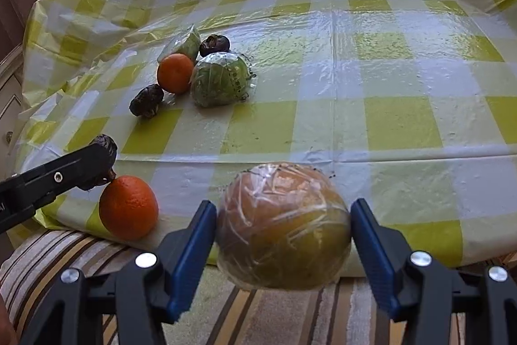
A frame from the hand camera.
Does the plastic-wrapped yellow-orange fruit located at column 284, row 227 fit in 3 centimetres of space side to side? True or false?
false
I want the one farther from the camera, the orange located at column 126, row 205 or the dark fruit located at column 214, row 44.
dark fruit
